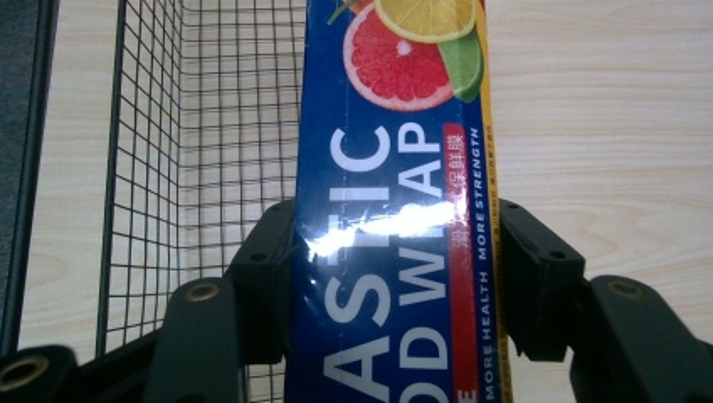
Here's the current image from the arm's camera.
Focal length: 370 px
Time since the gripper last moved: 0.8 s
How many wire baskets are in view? Just one
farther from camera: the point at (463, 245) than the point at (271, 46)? No
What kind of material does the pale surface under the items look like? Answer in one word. Wood
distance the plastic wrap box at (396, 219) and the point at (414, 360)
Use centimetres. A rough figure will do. 3 centimetres
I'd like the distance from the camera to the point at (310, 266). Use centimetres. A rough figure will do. 8 centimetres
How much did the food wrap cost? Can't tell from the photo
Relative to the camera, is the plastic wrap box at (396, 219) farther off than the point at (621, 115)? No
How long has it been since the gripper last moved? 0.8 seconds
